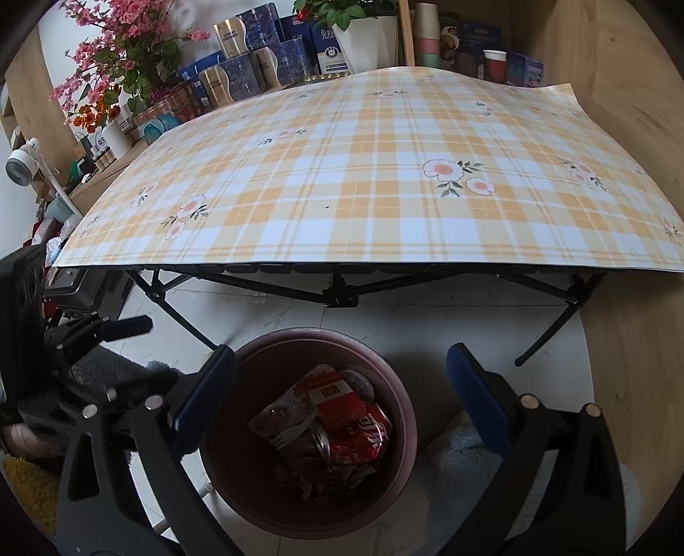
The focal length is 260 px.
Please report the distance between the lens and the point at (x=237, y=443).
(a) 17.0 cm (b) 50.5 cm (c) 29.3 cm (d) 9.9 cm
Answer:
c
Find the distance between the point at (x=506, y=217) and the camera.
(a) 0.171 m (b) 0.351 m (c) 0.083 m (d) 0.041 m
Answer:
a
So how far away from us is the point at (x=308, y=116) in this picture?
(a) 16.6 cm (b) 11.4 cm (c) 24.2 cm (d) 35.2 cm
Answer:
d
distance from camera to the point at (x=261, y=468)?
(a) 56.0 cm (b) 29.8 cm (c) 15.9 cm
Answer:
b
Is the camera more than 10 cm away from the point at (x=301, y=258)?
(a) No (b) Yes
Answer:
b
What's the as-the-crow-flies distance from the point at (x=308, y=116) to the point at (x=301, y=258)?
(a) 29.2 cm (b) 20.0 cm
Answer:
a
